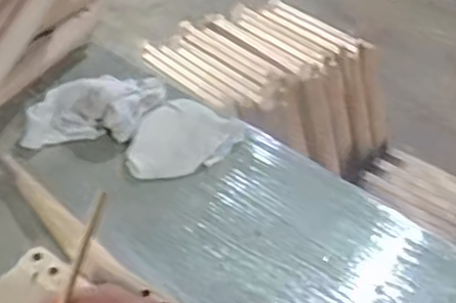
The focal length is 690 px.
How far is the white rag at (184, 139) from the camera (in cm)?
91.3
